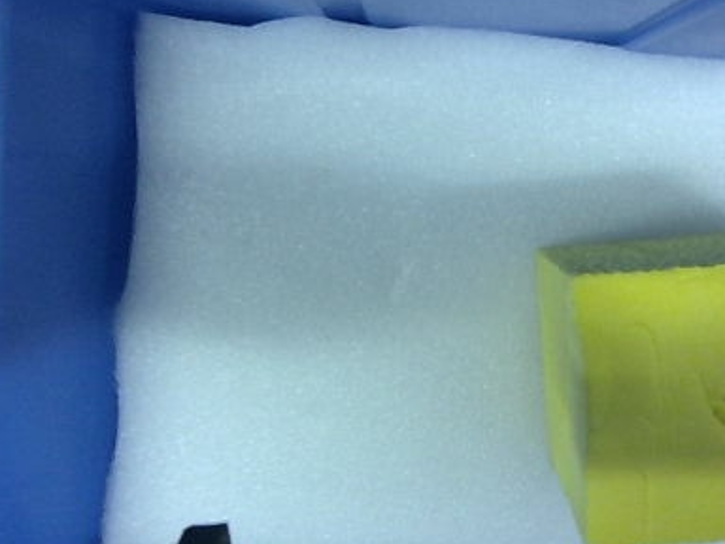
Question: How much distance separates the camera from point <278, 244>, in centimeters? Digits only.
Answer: 25

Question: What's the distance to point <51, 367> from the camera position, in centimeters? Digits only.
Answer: 24

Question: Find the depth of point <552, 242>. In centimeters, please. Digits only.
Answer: 25

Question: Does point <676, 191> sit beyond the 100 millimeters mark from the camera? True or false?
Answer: True.

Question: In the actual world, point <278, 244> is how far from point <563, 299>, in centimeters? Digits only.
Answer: 9

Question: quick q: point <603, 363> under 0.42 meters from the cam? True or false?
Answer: True.

